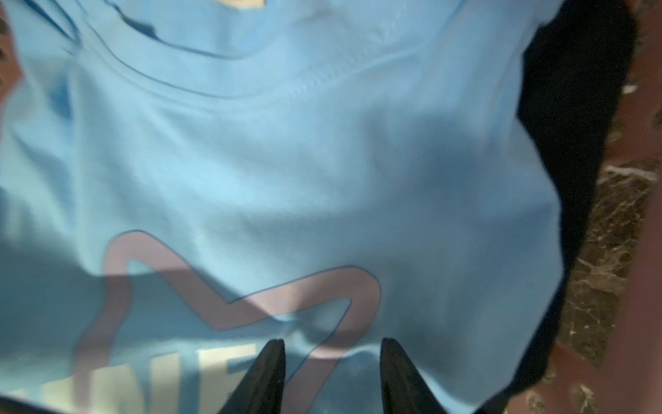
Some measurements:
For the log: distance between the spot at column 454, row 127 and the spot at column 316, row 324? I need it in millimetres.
91 mm or so.
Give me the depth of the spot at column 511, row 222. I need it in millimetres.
About 85 mm from the camera.
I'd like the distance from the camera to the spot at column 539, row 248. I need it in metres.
0.081 m, roughly.
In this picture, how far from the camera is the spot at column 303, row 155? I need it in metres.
About 0.106 m from the camera.
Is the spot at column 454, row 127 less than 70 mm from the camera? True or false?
false
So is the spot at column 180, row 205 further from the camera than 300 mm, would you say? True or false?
false
